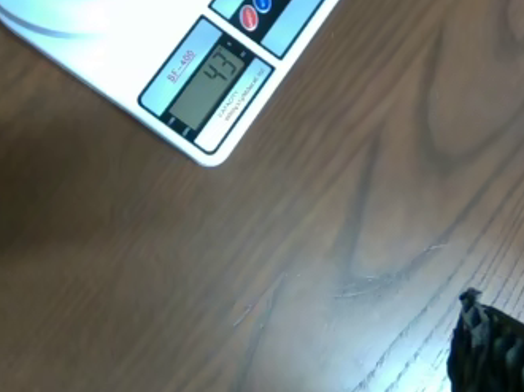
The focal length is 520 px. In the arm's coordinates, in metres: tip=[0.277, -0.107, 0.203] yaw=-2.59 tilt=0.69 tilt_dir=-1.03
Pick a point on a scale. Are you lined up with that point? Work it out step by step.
Scale: pixel (184, 42)
Spot straight below the gripper: (205, 293)
Error right in the picture: about -0.014 m
Error up in the picture: about 0.145 m
Picture right, in the arm's axes = (cos(yaw), sin(yaw)) = (cos(-2.59), sin(-2.59)) = (-0.852, -0.524)
Picture up, in the arm's axes = (-sin(yaw), cos(yaw)) = (0.524, -0.852)
Move = error right * picture right + error up * picture up = -0.014 * (-0.852, -0.524) + 0.145 * (0.524, -0.852) = (0.088, -0.116) m
New position = tip + move = (0.277, -0.107) + (0.088, -0.116) = (0.365, -0.223) m
Length of the move = sqrt(0.088^2 + (-0.116)^2) = 0.146 m
Lined up (within 0.02 m)? 0.146 >= 0.02, so no
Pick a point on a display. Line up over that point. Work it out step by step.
Display: pixel (219, 70)
Spot straight below the gripper: (205, 293)
Error right in the picture: about 0.006 m
Error up in the picture: about 0.129 m
Picture right, in the arm's axes = (cos(yaw), sin(yaw)) = (cos(-2.59), sin(-2.59)) = (-0.852, -0.524)
Picture up, in the arm's axes = (-sin(yaw), cos(yaw)) = (0.524, -0.852)
Move = error right * picture right + error up * picture up = 0.006 * (-0.852, -0.524) + 0.129 * (0.524, -0.852) = (0.062, -0.113) m
New position = tip + move = (0.277, -0.107) + (0.062, -0.113) = (0.339, -0.220) m
Length of the move = sqrt(0.062^2 + (-0.113)^2) = 0.129 m
Lined up before moving (within 0.02 m)? 0.129 >= 0.02, so no
